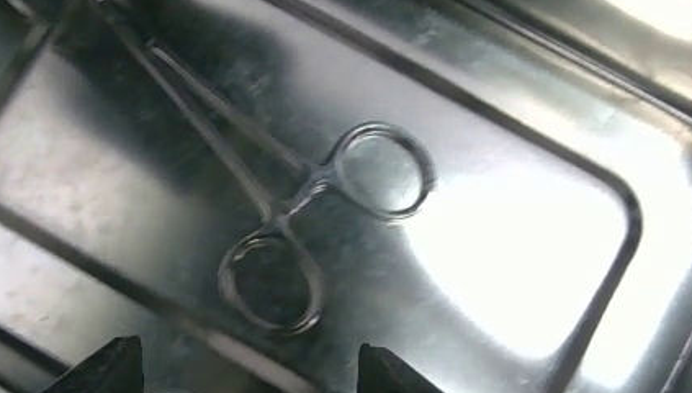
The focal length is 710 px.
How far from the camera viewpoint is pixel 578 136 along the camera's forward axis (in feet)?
0.68

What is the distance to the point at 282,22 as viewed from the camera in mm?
204

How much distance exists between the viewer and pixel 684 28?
187 millimetres

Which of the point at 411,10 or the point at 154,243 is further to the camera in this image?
the point at 411,10

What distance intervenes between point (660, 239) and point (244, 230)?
0.370ft

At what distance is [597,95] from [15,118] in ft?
0.53

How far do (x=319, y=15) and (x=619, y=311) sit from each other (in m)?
0.12

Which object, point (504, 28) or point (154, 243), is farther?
point (504, 28)

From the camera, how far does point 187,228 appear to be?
189 mm

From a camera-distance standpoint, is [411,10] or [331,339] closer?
[331,339]

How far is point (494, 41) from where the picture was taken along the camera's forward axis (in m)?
0.21

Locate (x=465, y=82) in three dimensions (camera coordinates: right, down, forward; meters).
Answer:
(0.032, -0.031, 0.206)

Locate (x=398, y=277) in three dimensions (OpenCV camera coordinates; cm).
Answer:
(1.4, 2.2, 19.3)

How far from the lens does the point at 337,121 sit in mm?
200

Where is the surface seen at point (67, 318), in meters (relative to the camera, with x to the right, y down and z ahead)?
(-0.074, 0.032, 0.179)

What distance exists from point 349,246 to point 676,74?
96 mm

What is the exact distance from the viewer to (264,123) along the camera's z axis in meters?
0.20

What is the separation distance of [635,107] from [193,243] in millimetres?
127

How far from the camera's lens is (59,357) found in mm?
177

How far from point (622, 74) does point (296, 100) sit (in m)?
0.09

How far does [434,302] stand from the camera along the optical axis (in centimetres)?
19.2
